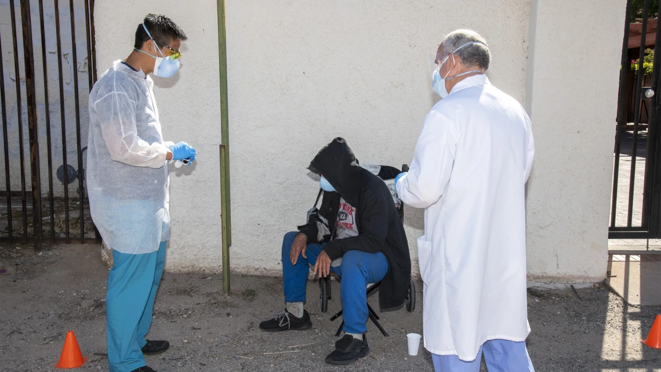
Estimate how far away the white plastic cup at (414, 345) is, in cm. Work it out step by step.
Edge pixels: (414, 333), (414, 355)
Real size ≈ 14.3 cm
Size in pixels = 355 - 333 = 22 px
Focal length ≈ 580 px
Distance = focal length * real size / size in pixels = 580 * 14.3 / 22 = 377.0 cm
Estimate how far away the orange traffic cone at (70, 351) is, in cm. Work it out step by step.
Edge pixels: (70, 330), (70, 368)
Real size ≈ 22.4 cm
Size in pixels = 368 - 330 = 38 px
Distance = focal length * real size / size in pixels = 580 * 22.4 / 38 = 341.9 cm
